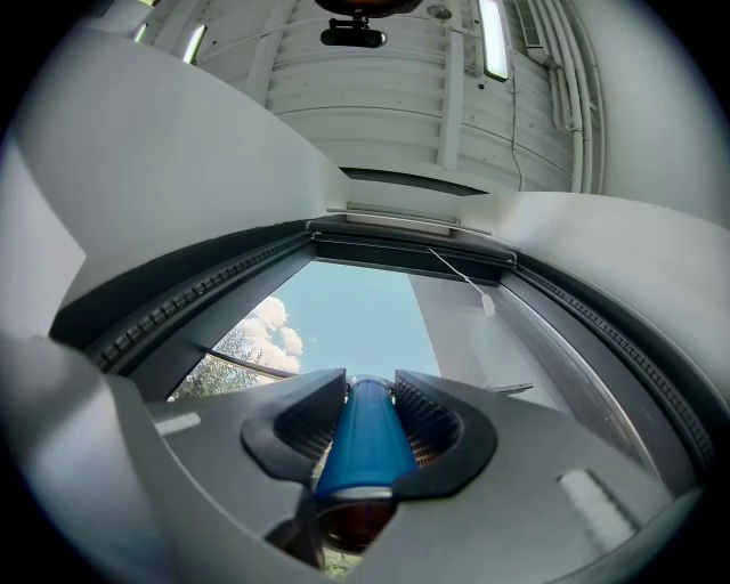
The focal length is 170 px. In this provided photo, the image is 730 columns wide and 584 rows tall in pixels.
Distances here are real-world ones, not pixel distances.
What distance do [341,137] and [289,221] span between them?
1294 mm

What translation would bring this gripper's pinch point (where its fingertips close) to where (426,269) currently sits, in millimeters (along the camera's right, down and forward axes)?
(183, -111, 414)

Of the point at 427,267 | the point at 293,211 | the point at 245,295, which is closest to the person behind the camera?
the point at 245,295

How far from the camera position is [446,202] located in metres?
1.051

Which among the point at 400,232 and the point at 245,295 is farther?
the point at 400,232

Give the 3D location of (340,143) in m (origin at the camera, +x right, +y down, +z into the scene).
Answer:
(-0.240, -1.196, 1.159)

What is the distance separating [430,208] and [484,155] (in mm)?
816

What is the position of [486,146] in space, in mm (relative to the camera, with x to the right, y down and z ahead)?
(997, -1214, 1048)

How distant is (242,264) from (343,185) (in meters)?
0.864

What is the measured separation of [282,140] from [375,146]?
1221mm

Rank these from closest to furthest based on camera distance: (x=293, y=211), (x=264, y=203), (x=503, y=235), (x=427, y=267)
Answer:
1. (x=264, y=203)
2. (x=293, y=211)
3. (x=427, y=267)
4. (x=503, y=235)

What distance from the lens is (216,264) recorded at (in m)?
0.193

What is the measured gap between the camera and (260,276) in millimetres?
262

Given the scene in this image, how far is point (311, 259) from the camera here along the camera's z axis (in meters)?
0.500

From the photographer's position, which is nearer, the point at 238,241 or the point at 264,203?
the point at 238,241

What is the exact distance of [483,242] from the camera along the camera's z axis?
718 millimetres

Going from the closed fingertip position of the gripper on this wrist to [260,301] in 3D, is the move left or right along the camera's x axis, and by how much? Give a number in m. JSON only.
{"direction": "left", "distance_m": 0.184}

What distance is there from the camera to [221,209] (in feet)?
0.653

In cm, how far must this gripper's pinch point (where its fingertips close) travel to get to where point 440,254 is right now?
43.0

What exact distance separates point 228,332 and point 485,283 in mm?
691

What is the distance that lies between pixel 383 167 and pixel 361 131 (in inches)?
17.75

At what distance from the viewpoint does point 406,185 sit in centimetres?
104.1

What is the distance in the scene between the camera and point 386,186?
41.03 inches

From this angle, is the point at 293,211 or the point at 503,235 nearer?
the point at 293,211

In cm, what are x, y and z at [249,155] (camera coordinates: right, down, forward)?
(-21.0, -23.1, 21.9)

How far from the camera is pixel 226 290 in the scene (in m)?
0.188
